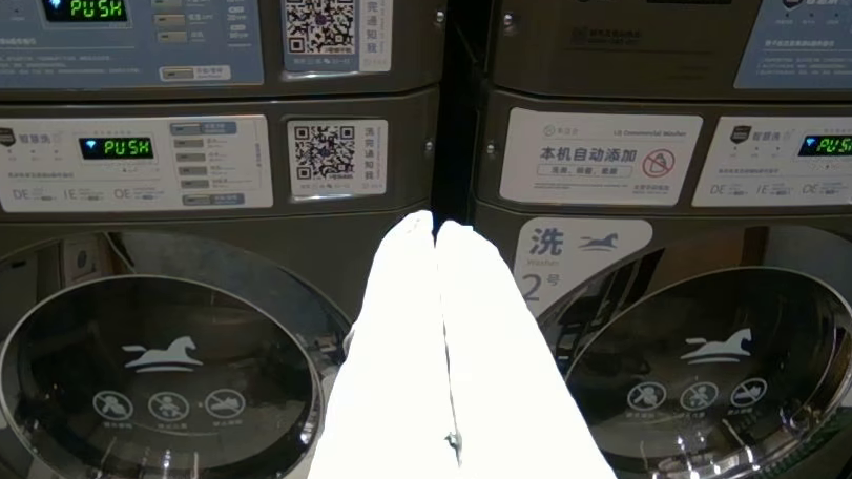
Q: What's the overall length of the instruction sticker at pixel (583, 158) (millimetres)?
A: 192 mm
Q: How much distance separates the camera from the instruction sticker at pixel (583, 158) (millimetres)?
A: 714 mm
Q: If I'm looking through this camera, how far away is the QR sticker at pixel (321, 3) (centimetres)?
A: 61.1 cm
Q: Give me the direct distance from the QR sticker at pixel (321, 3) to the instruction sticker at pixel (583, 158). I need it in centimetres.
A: 30.7 cm
